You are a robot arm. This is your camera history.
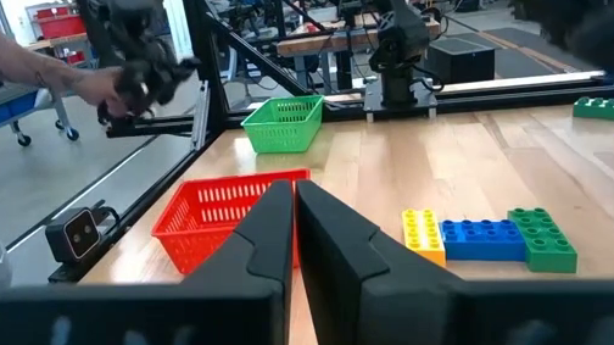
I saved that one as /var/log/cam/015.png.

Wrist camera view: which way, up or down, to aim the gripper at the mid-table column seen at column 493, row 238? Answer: down
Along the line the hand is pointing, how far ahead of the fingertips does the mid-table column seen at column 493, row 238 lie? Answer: approximately 18.9 cm
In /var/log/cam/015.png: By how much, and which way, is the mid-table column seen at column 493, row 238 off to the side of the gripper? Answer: right: 19.0 cm
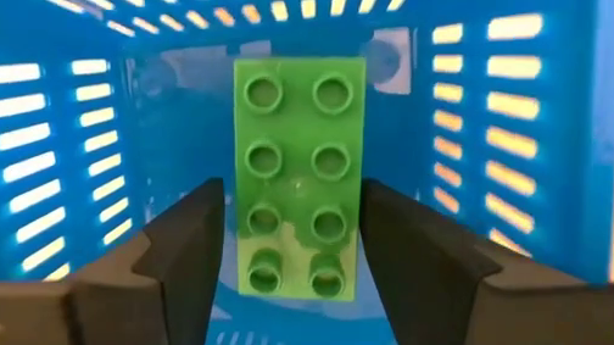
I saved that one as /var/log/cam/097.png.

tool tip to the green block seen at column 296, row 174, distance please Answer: approximately 1.0 cm
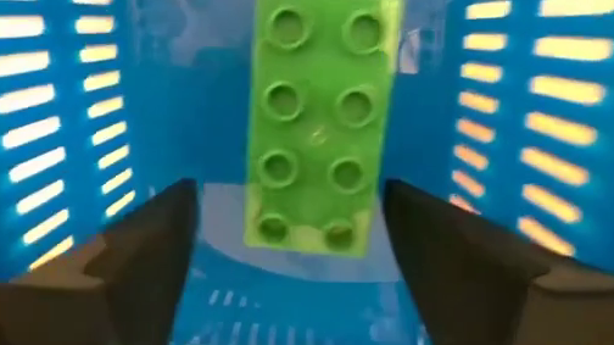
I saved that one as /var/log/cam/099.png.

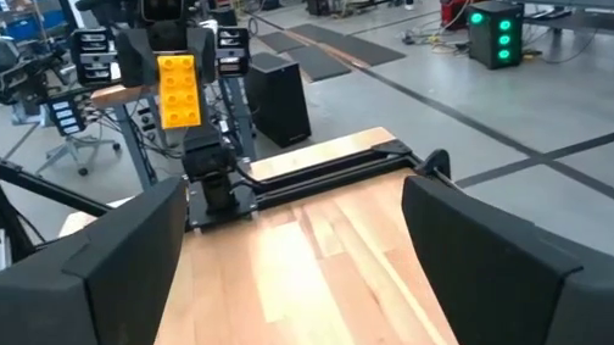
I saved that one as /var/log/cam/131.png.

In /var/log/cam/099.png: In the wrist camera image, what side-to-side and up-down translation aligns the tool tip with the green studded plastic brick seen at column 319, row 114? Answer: right: 0.3 cm, up: 2.6 cm
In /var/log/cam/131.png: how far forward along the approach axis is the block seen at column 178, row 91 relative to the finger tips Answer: approximately 26.0 cm
